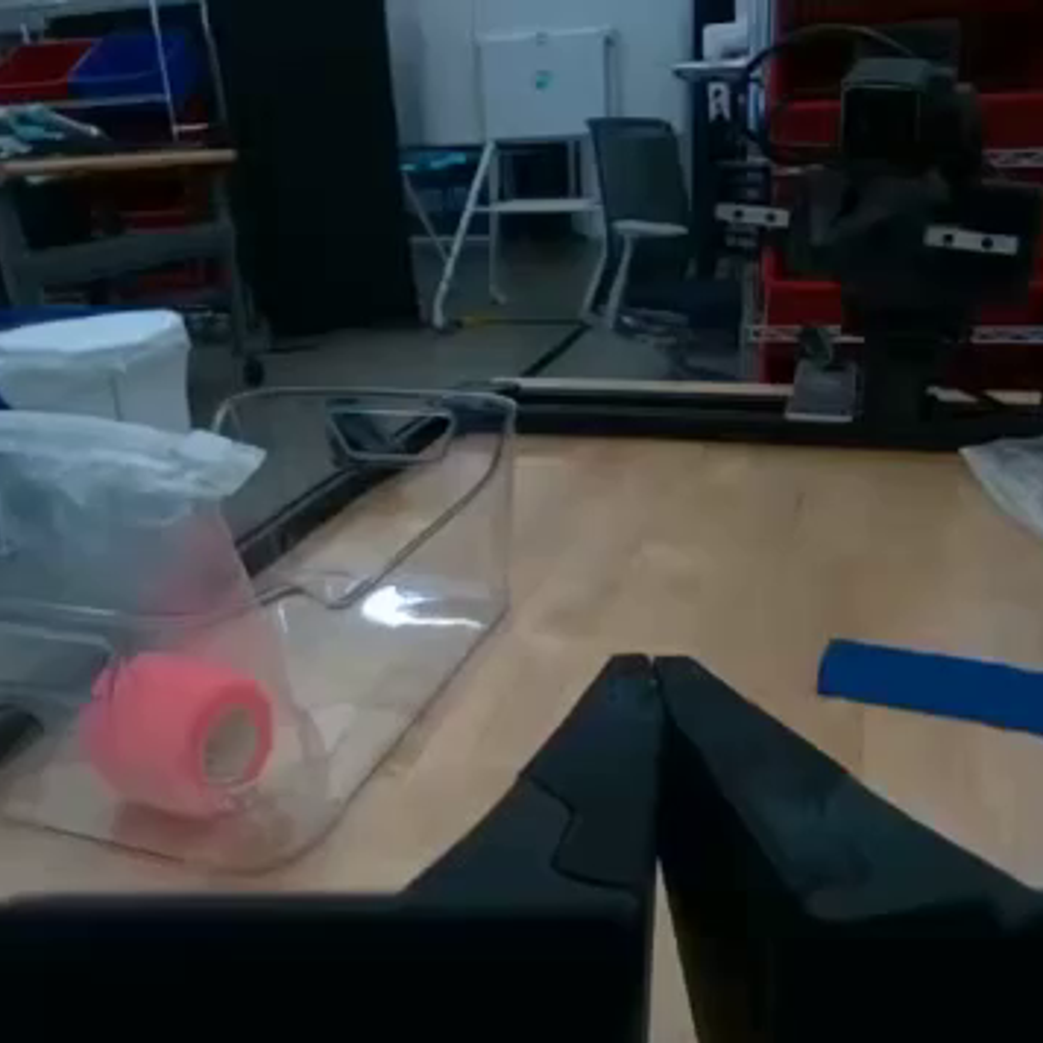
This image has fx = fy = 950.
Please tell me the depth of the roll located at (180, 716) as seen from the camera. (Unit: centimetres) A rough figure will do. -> 34
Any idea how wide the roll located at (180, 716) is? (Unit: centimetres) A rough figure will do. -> 6
